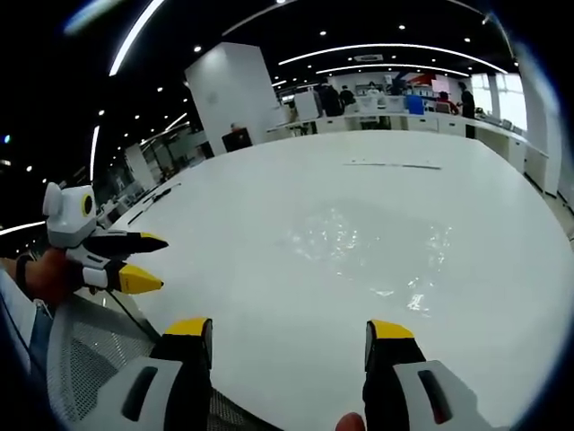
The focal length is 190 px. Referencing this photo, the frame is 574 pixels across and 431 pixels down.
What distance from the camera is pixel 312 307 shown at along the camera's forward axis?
19.7 centimetres

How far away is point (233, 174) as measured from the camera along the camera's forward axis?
770mm

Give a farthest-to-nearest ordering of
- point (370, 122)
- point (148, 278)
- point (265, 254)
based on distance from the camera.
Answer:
1. point (370, 122)
2. point (265, 254)
3. point (148, 278)

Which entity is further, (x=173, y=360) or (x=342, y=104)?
(x=342, y=104)

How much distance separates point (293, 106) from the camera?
2.25 meters

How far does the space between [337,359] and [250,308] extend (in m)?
0.12

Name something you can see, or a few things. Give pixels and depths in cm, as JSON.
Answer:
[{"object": "strip", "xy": [391, 165], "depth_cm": 45.2}, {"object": "bag", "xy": [376, 247], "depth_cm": 24.2}, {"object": "table", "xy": [224, 224], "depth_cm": 41.0}]

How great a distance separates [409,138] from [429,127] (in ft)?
5.36

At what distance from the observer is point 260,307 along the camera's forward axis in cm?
21.4

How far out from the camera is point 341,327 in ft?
0.55

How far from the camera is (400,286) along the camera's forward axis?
0.18 metres

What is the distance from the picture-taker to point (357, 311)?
17.7 centimetres

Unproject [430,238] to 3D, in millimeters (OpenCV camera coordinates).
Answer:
(208, 17, 220)

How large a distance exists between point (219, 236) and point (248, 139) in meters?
2.37

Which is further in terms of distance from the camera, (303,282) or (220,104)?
(220,104)

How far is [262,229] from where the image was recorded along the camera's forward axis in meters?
0.35

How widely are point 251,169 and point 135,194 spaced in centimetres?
507.7

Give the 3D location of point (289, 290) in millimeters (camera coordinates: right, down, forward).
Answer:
(1, 79, 225)
